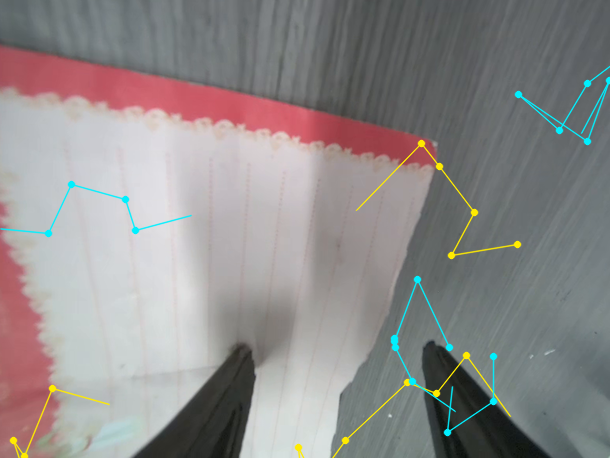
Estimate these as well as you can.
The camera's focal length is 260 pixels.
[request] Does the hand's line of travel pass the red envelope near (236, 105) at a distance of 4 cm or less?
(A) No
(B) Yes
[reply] A
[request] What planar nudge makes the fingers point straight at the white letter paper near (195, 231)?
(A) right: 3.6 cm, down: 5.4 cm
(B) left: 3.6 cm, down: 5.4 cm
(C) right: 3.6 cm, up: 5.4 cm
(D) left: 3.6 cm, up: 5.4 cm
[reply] D
